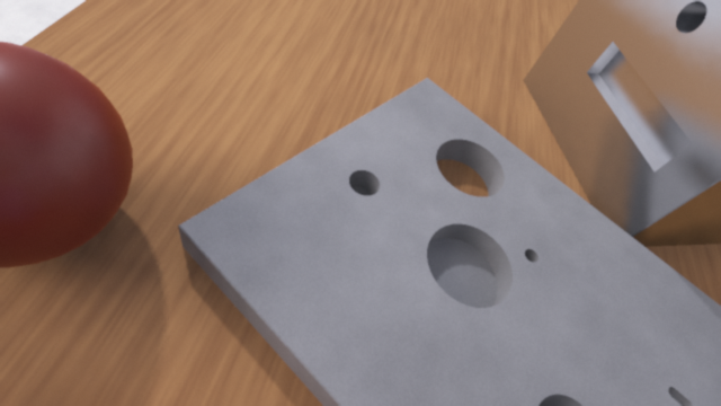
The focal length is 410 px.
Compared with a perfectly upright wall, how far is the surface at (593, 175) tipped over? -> around 0°
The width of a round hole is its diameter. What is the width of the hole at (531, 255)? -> around 6 mm
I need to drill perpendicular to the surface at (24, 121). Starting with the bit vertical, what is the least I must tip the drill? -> around 36°
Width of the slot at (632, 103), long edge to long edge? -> around 20 mm
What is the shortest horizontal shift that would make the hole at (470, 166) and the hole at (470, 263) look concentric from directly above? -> around 53 mm
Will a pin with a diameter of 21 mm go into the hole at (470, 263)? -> yep
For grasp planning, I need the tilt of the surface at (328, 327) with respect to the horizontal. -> around 0°
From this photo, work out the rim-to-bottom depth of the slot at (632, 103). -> around 8 mm
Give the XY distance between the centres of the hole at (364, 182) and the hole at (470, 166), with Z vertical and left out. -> around 56 mm
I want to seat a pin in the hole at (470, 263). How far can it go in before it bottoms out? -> around 12 mm
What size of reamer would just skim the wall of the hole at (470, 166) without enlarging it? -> around 35 mm
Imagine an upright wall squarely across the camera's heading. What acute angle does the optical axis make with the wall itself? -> around 37°
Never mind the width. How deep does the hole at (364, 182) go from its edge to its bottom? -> around 12 mm
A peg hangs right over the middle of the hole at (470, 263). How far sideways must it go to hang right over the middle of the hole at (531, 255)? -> around 31 mm
